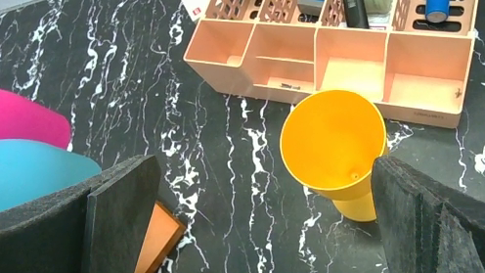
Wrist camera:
I need the distance between the fingertips and the organiser @ (254,47). Give it in centimeters.
Answer: 33.3 cm.
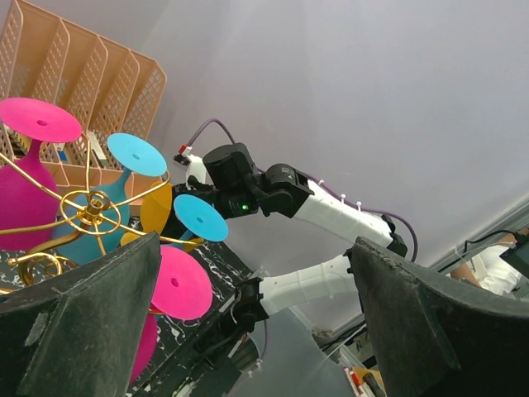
I need the distance between the fingertips and the pink disc @ (183,295). Give it in centimeters.
Answer: 15.9 cm.
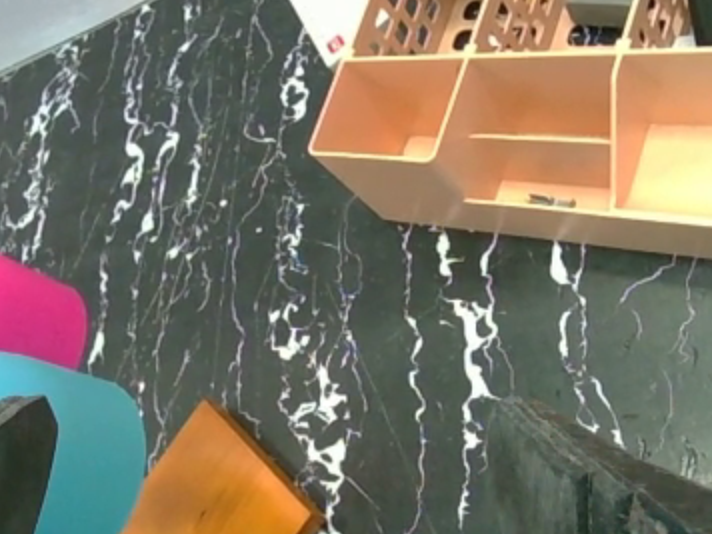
I need the distance between the fingertips and the organiser @ (475,115). Give it in centimeters.
Answer: 31.3 cm.
